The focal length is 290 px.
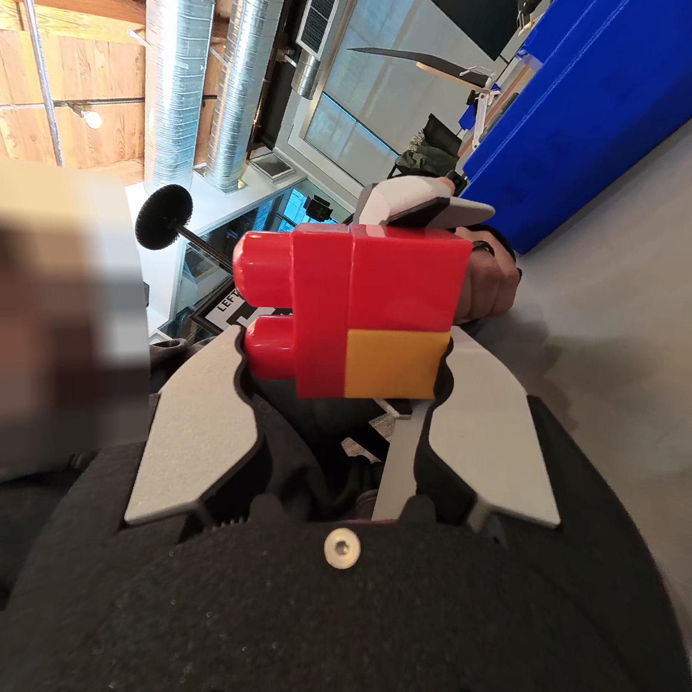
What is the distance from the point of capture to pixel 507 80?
1785mm

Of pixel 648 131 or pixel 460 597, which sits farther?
pixel 648 131

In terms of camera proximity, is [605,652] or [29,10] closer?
[605,652]

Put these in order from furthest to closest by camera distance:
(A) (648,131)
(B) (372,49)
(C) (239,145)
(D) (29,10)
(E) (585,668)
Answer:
(C) (239,145)
(D) (29,10)
(B) (372,49)
(A) (648,131)
(E) (585,668)

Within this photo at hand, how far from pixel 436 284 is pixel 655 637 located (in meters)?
0.086

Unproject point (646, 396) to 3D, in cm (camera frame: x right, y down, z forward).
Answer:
(14.5, 2.4, 14.2)

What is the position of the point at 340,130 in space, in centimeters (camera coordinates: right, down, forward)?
(-9.3, -341.7, 464.8)

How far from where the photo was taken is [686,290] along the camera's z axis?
0.156 meters

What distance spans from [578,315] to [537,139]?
0.556 feet

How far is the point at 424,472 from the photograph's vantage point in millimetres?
74

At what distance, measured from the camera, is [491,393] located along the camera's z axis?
0.087 m

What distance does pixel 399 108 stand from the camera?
418.1cm

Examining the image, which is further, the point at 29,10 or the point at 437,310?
the point at 29,10

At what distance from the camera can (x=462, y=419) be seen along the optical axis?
7.9 cm

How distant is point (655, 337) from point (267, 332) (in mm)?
199

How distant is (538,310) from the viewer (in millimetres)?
254

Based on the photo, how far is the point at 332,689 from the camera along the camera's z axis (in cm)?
3.6

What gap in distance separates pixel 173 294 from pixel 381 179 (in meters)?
3.608

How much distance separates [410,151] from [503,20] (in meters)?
1.625

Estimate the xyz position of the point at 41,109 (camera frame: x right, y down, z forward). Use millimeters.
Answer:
(-2329, -1808, 2239)

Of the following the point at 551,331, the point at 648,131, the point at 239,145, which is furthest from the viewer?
the point at 239,145

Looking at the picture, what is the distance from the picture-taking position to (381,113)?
14.113ft

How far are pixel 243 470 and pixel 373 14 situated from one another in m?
5.558
